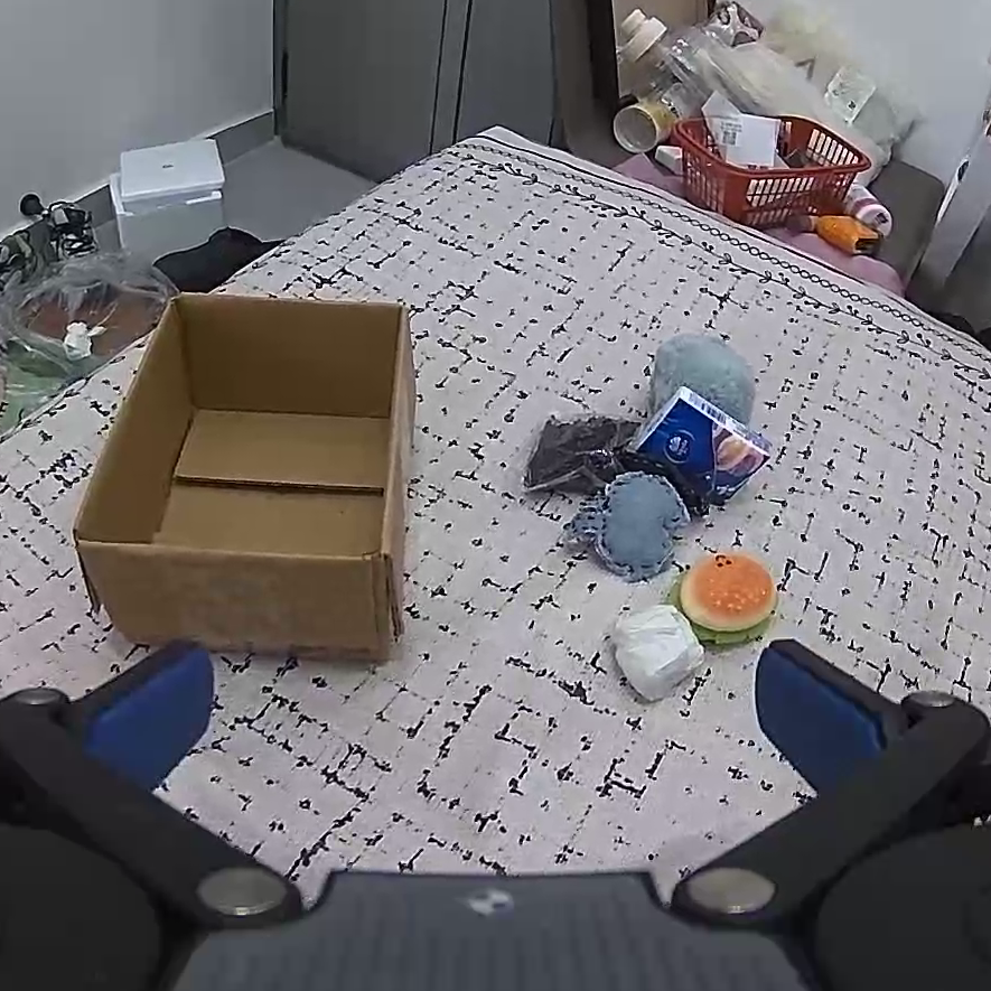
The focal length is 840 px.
[request] Within the frame, could more equal-width items be lined up side by side to the right of the white wad than to its left?
[reply] no
[request] If you read the photo like a line of Hebrew text, does the cardboard box at pixel (256, 475) come after or before the middle?
[reply] after
